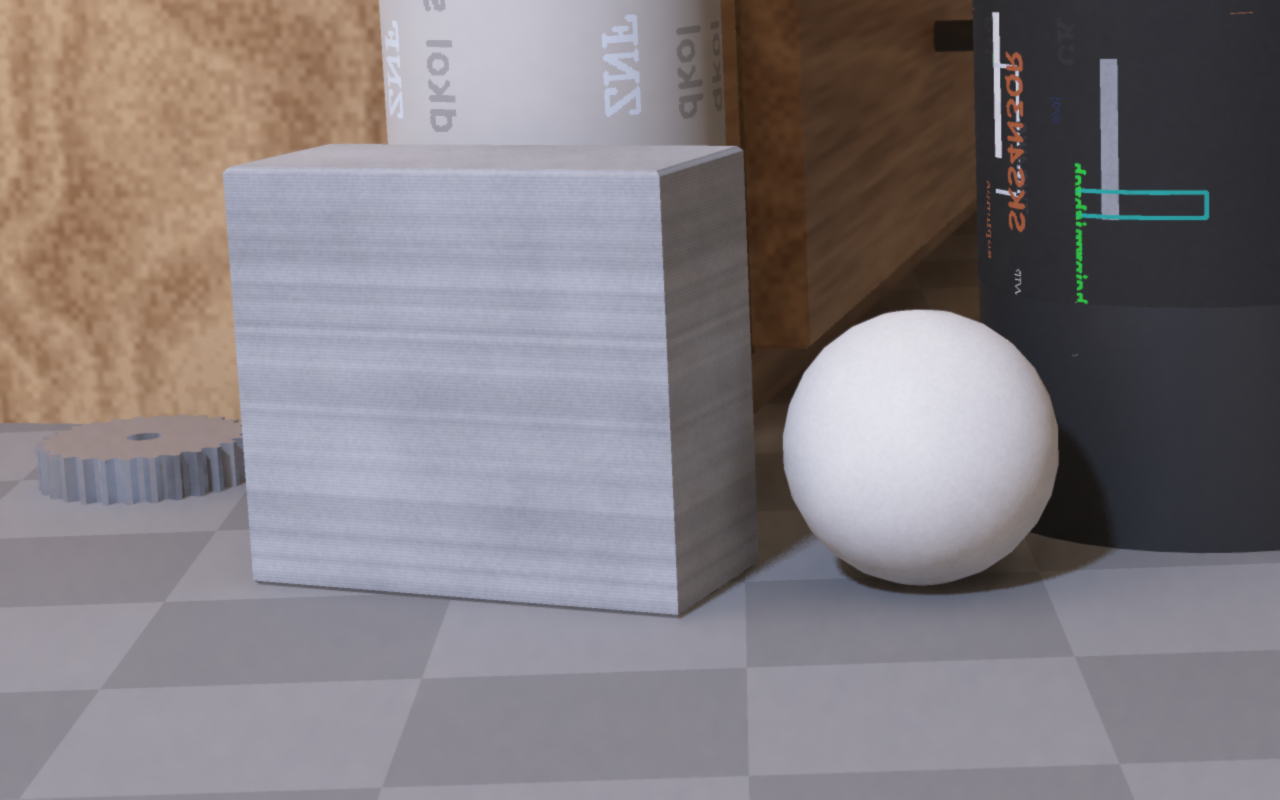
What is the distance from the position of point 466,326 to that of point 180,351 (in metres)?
0.168

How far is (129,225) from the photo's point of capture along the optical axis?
0.578 meters

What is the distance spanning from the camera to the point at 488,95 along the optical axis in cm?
46.7

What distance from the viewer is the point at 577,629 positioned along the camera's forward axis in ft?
1.377

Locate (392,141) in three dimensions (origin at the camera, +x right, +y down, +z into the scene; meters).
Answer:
(-0.043, -0.045, 0.487)

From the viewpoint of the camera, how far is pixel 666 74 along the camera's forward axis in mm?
472

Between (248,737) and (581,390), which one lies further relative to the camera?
(581,390)

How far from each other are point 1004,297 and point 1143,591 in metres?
0.061

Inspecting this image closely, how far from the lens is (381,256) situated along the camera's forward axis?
43.1 centimetres

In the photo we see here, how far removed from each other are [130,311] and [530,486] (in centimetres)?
18.1

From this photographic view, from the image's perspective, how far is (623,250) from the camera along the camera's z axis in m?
0.414

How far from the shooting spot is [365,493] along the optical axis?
1.447 ft

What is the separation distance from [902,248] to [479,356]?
9.99 inches

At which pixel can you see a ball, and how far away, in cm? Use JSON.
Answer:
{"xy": [921, 447], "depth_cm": 41.3}

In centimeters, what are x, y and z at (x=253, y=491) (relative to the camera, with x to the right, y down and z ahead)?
(-6.2, 1.5, 45.0)

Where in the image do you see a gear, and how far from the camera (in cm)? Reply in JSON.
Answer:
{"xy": [141, 459], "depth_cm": 51.5}

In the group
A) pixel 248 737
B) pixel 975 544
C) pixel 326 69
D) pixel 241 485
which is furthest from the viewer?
pixel 326 69

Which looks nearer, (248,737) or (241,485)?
(248,737)

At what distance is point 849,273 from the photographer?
1.976ft
